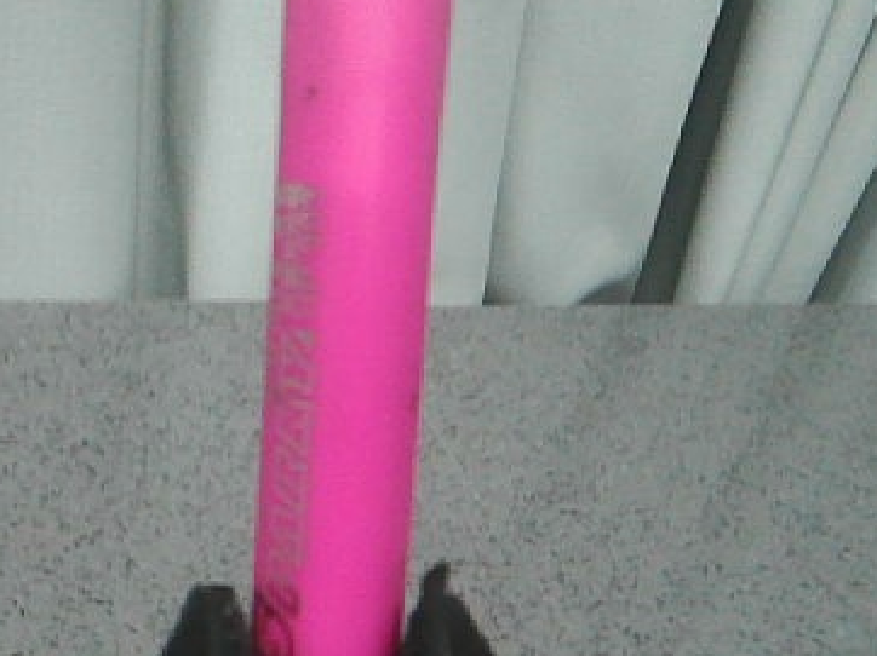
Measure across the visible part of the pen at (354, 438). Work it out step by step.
Real span ≈ 1.3 cm
Endpoints: (261, 432), (416, 443)
Span in the image = √((416 - 261)² + (443 - 432)²) = 155 px
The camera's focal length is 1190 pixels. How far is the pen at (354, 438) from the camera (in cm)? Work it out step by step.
Distance = focal length × real span / span in the image = 1190 × 1.3 / 155 = 10.0 cm
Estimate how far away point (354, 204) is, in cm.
9.4
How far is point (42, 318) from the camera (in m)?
0.415
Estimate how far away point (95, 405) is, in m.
0.379
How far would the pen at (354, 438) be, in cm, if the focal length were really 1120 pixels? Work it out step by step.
Distance = focal length × real span / span in the image = 1120 × 1.3 / 155 = 9.4 cm
